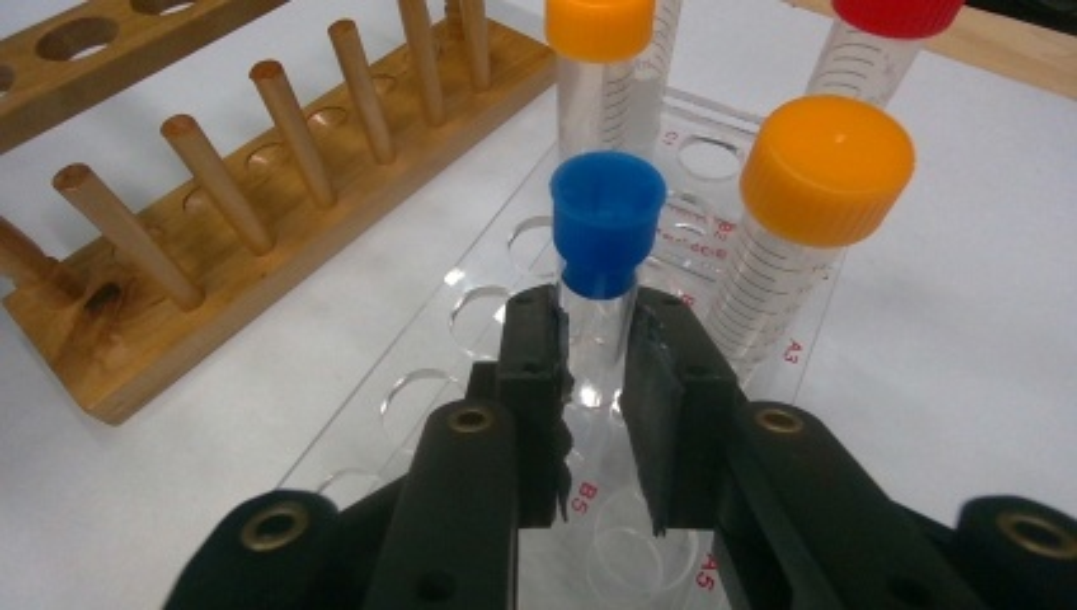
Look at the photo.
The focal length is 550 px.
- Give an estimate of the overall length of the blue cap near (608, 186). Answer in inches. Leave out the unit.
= 0.7
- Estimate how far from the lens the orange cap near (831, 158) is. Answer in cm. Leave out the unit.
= 7.4
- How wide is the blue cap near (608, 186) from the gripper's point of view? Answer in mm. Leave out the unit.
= 12
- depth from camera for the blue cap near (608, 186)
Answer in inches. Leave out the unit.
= 2.6
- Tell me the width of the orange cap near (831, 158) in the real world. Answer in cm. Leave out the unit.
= 2.0
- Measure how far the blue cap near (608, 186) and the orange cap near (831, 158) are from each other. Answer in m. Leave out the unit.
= 0.032
